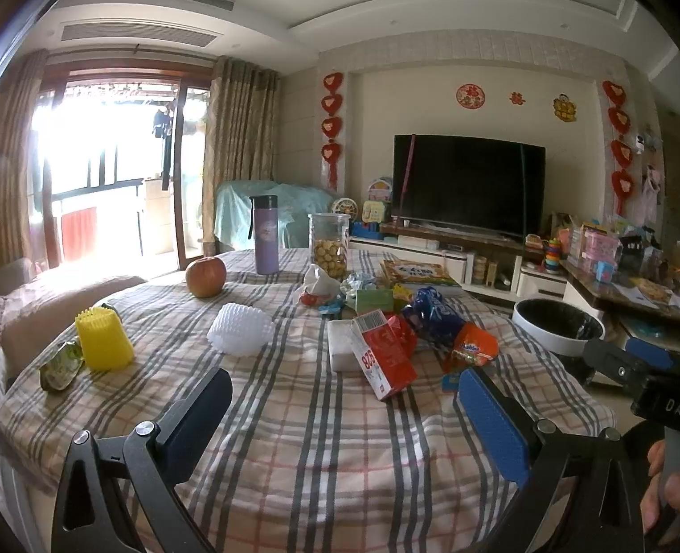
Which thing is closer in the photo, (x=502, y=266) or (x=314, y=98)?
(x=502, y=266)

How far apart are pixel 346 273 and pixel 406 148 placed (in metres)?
1.708

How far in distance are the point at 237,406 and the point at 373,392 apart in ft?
0.477

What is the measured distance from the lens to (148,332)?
36.6cm

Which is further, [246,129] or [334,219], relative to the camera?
[246,129]

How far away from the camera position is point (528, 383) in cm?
26.3

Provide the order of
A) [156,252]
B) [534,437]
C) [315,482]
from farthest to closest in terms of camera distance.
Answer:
[156,252]
[315,482]
[534,437]

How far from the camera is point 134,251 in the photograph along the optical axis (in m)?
2.510

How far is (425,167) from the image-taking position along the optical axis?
194.4 cm

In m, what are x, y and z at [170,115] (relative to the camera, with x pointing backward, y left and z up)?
(-2.029, 1.655, 1.600)

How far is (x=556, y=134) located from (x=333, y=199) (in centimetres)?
200.9

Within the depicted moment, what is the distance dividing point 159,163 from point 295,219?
6.218 feet

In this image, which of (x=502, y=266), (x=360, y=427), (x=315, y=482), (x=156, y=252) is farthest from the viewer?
(x=156, y=252)

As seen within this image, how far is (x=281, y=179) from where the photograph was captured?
2.878m

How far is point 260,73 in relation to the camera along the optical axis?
7.496 feet

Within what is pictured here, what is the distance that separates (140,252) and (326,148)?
2.298 meters

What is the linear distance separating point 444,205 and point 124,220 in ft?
10.360

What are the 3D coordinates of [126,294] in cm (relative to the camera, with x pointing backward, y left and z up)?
(-52.1, 50.6, -3.4)

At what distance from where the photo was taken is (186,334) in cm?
37.2

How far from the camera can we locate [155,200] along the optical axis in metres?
2.501

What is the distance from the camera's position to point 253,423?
234 mm

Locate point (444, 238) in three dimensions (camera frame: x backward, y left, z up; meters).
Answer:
(-1.877, -0.739, 0.272)
